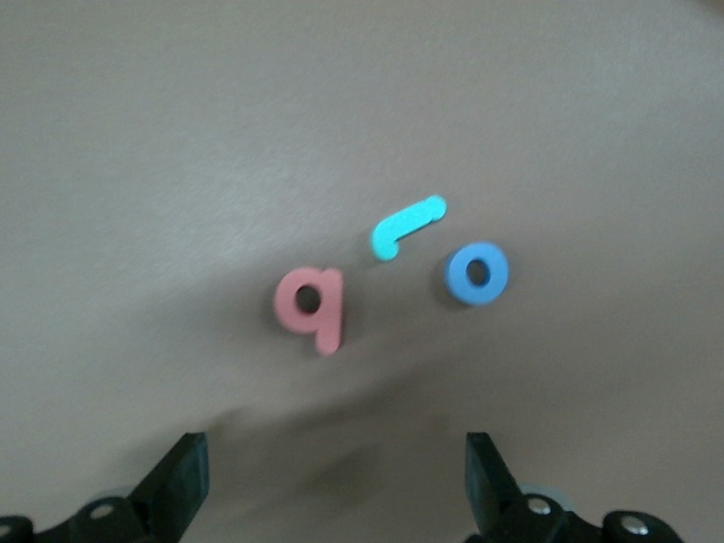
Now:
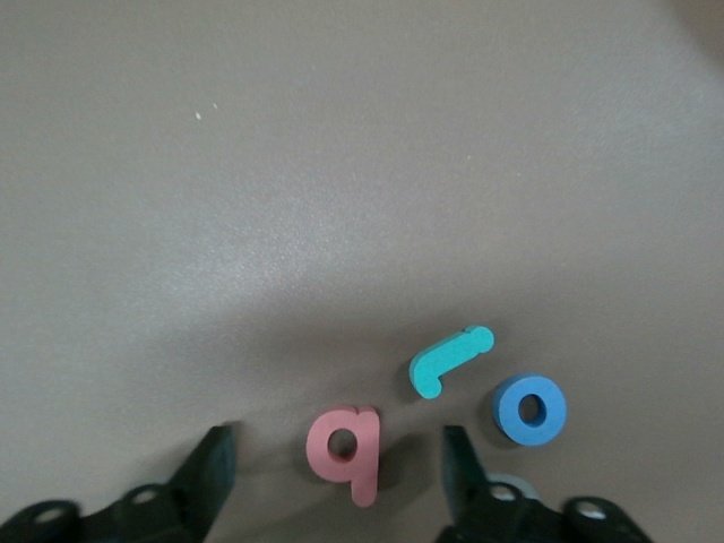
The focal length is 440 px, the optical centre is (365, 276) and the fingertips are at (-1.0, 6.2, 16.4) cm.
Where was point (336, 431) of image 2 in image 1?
[302, 286]
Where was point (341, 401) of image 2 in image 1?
[307, 262]
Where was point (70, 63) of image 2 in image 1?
out of view
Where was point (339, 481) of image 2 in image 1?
[306, 331]
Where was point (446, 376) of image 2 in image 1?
[402, 239]
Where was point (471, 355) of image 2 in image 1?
[425, 221]
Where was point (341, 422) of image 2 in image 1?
[307, 279]
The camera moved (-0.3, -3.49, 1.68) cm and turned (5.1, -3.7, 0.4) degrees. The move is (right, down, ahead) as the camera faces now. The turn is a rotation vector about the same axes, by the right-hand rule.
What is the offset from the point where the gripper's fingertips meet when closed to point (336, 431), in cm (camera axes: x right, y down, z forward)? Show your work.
Same point in image 1: (302, 286)
Lens distortion: small
Corrected for the turn = (302, 286) rotated by (-5.1, 3.7, -0.4) degrees = (331, 326)
Parallax in y = 326 - 431 = -105 px
Pixels from centre = 326 - 276 = 50 px
Depth = (focal length * move down - pixels from centre * move ahead) / parallax = (440 * (-3.49) - 50 * 1.68) / (-105) = (-1535.6 - 84) / (-105) = -1619.6 / (-105) = 15.4 cm
Right of the camera = (x - centre x) * depth / focal length = (336 - 365) * 15.4 / 440 = -1.0 cm
Down from the camera = (y - centre y) * depth / focal length = (431 - 276) * 15.4 / 440 = 5.4 cm
Offset = (right, down, depth) - fingertips = (-1.0, 5.4, 15.4) - (-1.0, 6.2, 16.4) = (0.0, -0.8, -1.0) cm
Is that point where the fingertips would close? yes
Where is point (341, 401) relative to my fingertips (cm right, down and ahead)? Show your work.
Same point in image 1: (307, 262)
Lens distortion: small
Corrected for the turn = (307, 262) rotated by (-5.1, 3.7, -0.4) degrees = (336, 301)
Parallax in y = 301 - 401 = -100 px
Pixels from centre = 301 - 276 = 25 px
Depth = (focal length * move down - pixels from centre * move ahead) / parallax = (440 * (-3.49) - 25 * 1.68) / (-100) = (-1535.6 - 42) / (-100) = -1577.6 / (-100) = 15.8 cm
Right of the camera = (x - centre x) * depth / focal length = (341 - 365) * 15.8 / 440 = -0.9 cm
Down from the camera = (y - centre y) * depth / focal length = (401 - 276) * 15.8 / 440 = 4.5 cm
Offset = (right, down, depth) - fingertips = (-0.9, 4.5, 15.8) - (-1.0, 6.2, 16.4) = (0.1, -1.7, -0.6) cm
Is that point where the fingertips would close? maybe
